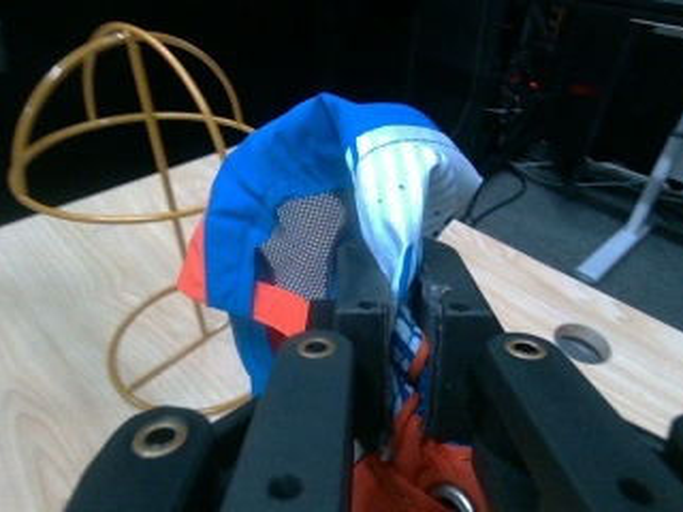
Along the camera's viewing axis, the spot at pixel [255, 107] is one hundred forty-eight centimetres out.
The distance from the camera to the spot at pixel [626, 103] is one hundred fifty-eight centimetres.
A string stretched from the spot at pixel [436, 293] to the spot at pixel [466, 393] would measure two centimetres.
